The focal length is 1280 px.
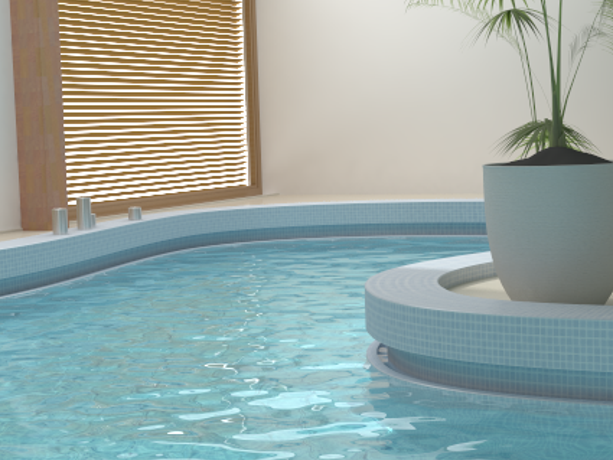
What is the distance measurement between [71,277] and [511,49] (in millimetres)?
6533

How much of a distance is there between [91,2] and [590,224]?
28.0 ft

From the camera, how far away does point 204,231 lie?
1183 centimetres

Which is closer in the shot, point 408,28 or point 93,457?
point 93,457

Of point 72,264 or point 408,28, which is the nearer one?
point 72,264

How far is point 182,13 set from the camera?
1453cm

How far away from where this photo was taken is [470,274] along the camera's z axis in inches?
266

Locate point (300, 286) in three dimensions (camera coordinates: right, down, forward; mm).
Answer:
(-40, 388, 8819)

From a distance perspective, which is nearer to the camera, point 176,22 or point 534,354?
point 534,354

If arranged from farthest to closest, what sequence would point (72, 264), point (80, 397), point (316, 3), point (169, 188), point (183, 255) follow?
point (316, 3) > point (169, 188) > point (183, 255) > point (72, 264) > point (80, 397)

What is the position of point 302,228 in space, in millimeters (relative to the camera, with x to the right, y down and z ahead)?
(-43, -14, 12461)

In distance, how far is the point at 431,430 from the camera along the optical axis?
181 inches

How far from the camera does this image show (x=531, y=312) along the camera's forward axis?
5100 mm

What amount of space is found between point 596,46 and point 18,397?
32.4 feet

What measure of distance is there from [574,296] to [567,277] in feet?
0.33

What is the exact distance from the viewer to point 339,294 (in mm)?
8315

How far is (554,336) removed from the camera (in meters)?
4.97

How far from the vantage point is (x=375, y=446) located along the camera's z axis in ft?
14.4

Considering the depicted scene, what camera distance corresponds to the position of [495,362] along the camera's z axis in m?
5.11

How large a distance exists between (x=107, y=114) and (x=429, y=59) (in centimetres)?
383

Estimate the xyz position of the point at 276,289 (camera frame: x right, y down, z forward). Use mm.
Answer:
(-207, 403, 8707)

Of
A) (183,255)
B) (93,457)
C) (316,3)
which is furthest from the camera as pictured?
(316,3)

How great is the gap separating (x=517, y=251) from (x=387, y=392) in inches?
34.2
